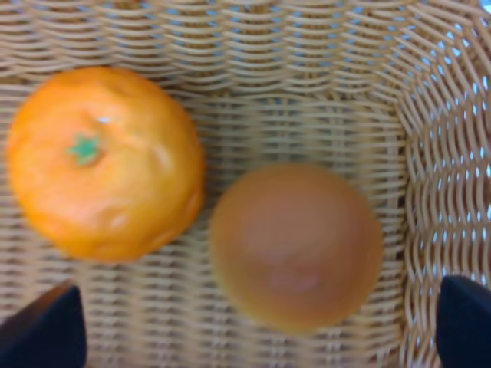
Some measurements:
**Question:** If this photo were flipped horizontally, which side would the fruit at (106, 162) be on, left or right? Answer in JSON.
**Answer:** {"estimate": "right"}

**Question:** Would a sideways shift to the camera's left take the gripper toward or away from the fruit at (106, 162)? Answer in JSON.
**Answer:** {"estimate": "toward"}

